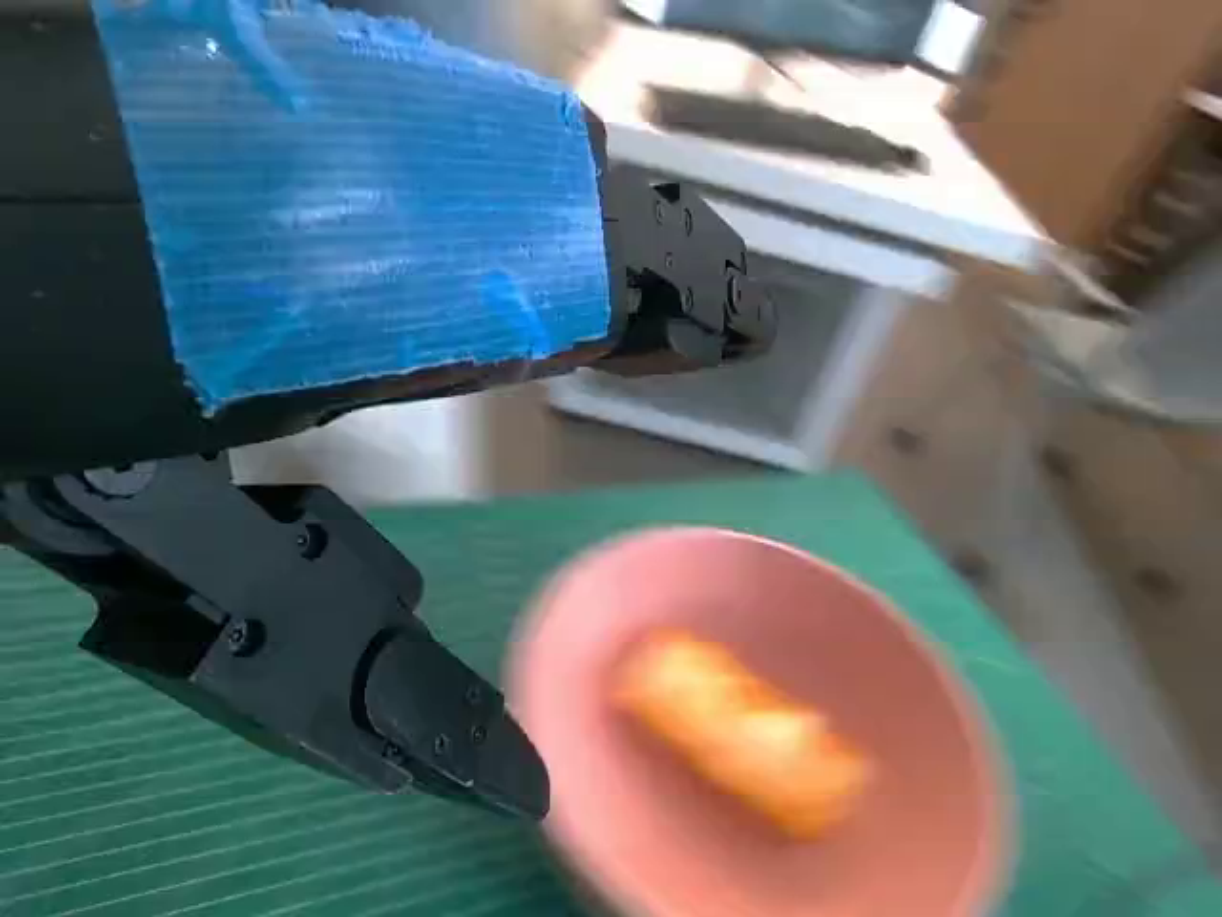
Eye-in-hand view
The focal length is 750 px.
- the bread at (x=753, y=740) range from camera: 33 centimetres
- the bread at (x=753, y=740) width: 5 centimetres
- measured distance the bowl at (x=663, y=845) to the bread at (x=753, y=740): 6 centimetres
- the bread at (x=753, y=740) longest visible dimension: 12 centimetres
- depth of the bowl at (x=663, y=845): 31 centimetres
